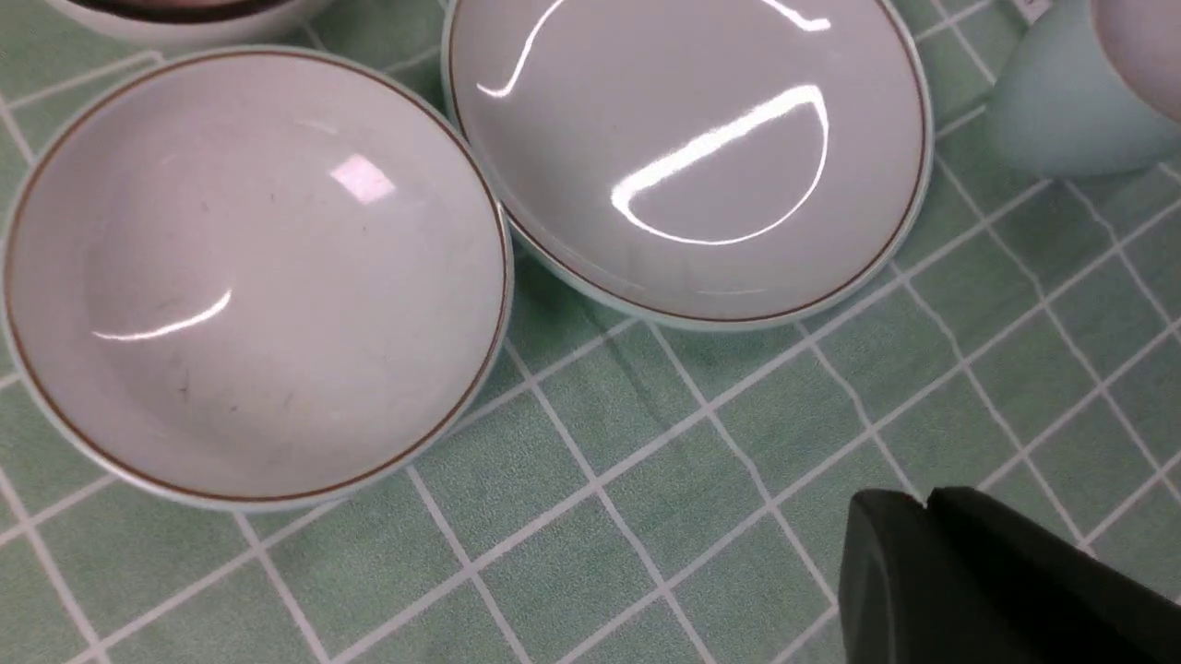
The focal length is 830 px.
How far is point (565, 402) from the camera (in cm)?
27.6
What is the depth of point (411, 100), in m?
0.25
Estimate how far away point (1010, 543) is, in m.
0.10
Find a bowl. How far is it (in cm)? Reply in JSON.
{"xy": [256, 273], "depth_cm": 26.2}
